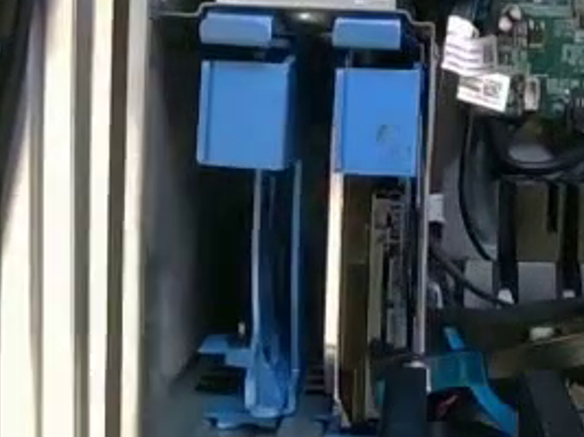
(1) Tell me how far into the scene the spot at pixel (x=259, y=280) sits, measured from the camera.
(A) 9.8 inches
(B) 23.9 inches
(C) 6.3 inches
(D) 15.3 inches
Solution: (A) 9.8 inches
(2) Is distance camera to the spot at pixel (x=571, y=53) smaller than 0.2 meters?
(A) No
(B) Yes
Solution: (A) No
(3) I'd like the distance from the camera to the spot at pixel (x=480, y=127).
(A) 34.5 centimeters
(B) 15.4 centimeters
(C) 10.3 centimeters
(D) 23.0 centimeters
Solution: (A) 34.5 centimeters
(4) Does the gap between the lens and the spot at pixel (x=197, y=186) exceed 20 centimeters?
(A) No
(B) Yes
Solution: (B) Yes
